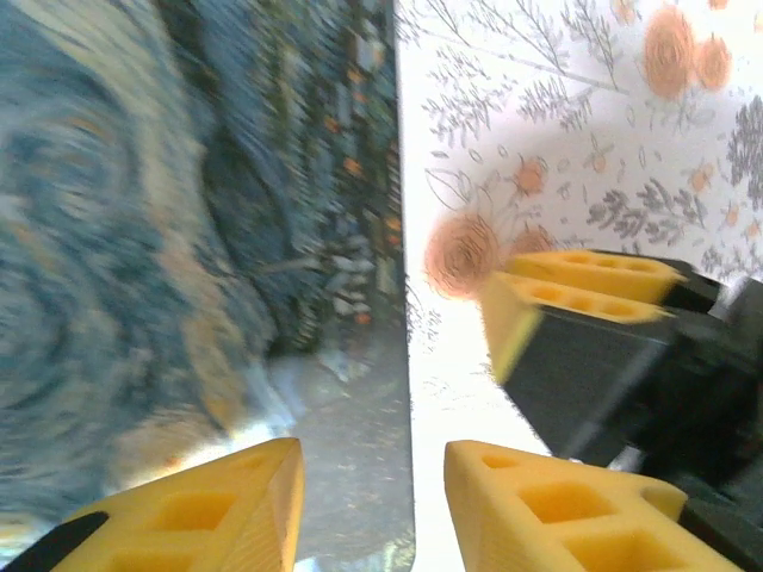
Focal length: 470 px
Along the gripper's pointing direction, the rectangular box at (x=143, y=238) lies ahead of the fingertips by eight centimetres.
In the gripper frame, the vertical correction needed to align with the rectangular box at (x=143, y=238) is two centimetres up.
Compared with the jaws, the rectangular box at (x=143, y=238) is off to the left.
